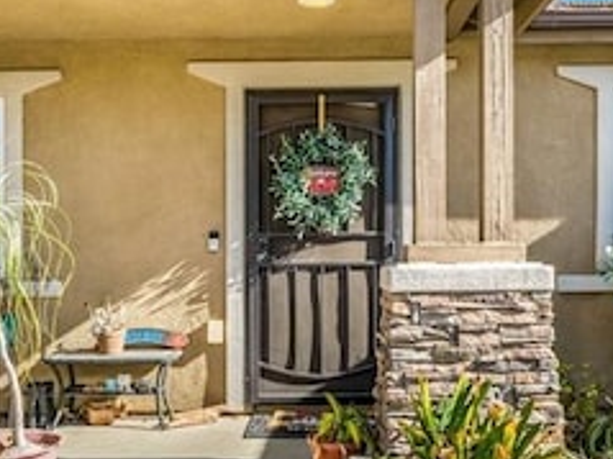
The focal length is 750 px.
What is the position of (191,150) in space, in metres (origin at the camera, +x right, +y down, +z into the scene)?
(-0.86, -0.58, 5.73)

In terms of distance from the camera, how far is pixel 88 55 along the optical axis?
5.79 meters

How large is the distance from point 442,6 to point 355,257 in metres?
2.25

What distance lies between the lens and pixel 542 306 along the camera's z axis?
3.62 meters

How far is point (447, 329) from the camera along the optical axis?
11.9 ft

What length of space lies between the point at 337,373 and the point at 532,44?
9.36ft

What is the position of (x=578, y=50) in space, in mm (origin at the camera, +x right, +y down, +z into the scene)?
(2036, -1326, 5642)

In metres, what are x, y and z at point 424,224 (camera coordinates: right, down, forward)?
(0.59, -0.02, 3.75)

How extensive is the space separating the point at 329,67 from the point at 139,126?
4.90 feet

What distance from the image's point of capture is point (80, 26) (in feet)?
17.8

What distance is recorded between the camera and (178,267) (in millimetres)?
5696

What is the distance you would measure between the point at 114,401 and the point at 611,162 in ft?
13.4

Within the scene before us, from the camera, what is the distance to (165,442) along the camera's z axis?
190 inches

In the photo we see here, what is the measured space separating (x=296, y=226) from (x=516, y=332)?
7.78 feet

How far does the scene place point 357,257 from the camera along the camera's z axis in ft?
18.5

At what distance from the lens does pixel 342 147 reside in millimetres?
5660

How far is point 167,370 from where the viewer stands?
18.1ft

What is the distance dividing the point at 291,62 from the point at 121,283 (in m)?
2.09
